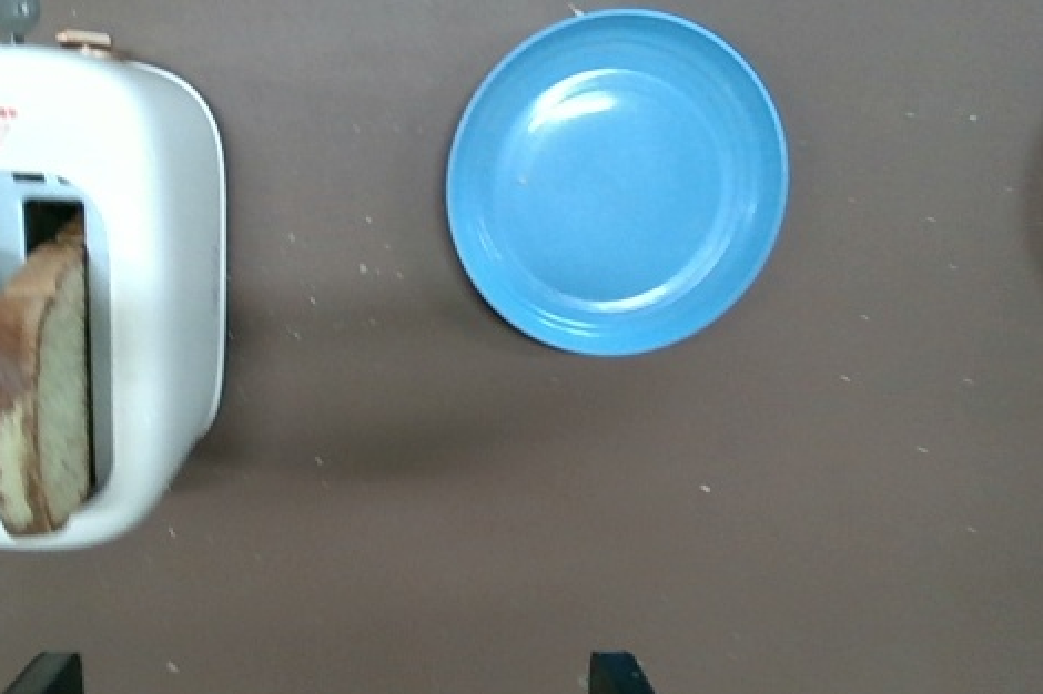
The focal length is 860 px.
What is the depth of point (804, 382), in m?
0.555
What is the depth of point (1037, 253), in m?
0.540
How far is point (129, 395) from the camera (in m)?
0.374
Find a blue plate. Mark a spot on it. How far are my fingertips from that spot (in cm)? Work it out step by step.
Where the fingertips would meet: pixel (339, 671), depth ≈ 16.4 cm
Blue plate: pixel (618, 180), depth ≈ 51.3 cm
Ahead = object depth - fingertip depth = 51.3 - 16.4 = 34.9 cm
Right of the fingertips ≈ 14.4 cm
Down from the fingertips ≈ -16.2 cm
Distance = √(ahead² + right² + down²) = √(34.9² + 14.4² + (-16.2)²) = 41.1 cm
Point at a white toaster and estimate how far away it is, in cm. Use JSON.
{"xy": [163, 315], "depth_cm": 37.8}
